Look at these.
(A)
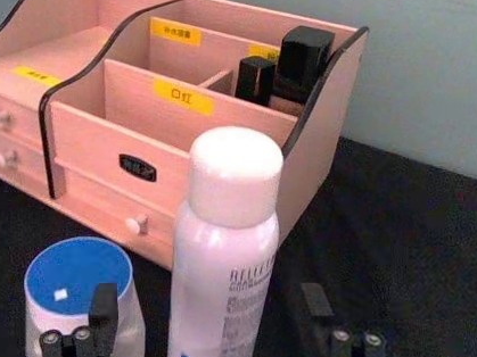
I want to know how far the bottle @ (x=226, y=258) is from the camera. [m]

0.175m.

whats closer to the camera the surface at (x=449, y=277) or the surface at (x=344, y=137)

The surface at (x=449, y=277).

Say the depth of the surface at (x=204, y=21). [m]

0.402m.

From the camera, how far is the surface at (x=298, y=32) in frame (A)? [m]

0.293m.

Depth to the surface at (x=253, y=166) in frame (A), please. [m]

0.162m.

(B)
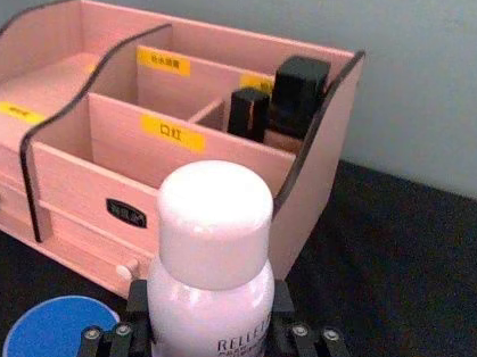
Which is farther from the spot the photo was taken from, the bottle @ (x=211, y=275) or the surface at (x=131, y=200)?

The surface at (x=131, y=200).

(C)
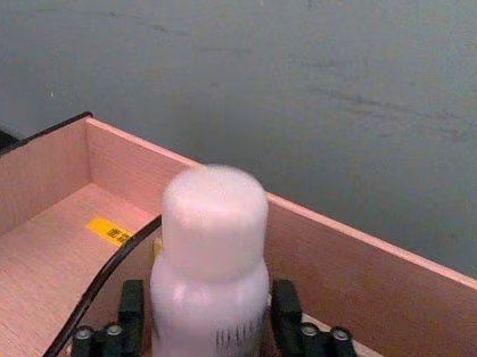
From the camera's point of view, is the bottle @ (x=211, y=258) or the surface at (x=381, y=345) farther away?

The surface at (x=381, y=345).

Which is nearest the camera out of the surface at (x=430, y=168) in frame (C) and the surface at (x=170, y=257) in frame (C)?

The surface at (x=170, y=257) in frame (C).

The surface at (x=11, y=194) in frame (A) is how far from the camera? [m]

0.347m.

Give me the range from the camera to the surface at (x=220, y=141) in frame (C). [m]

0.368m.

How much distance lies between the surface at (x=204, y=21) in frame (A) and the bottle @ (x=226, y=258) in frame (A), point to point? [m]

0.287m.

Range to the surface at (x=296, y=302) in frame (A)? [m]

0.299m.

